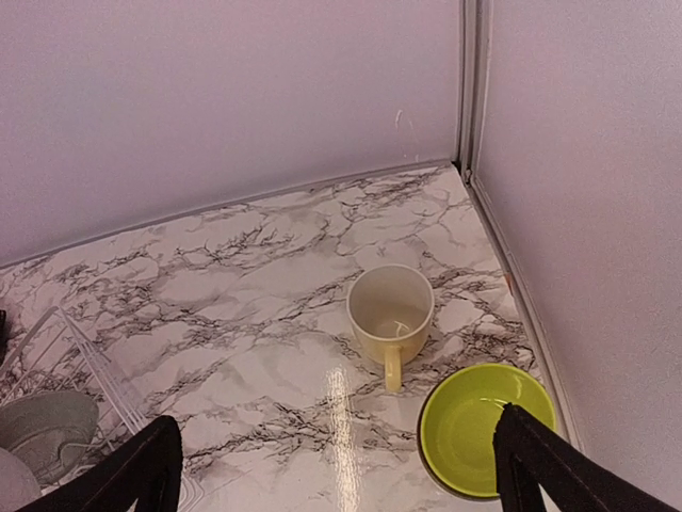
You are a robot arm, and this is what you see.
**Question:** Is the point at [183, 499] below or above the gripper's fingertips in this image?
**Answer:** below

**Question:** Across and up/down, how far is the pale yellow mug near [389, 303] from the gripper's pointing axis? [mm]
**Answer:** 61 millimetres to the right, 125 millimetres down

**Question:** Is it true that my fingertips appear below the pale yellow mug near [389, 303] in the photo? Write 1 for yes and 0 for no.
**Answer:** 1

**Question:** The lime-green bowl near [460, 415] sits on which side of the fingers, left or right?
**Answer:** right

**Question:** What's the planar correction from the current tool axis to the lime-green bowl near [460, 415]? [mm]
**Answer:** 113 millimetres to the right, 167 millimetres down

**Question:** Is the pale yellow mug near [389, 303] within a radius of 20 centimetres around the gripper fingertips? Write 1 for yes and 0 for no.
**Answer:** 0

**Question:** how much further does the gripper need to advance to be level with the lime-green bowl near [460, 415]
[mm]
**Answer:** 135 millimetres

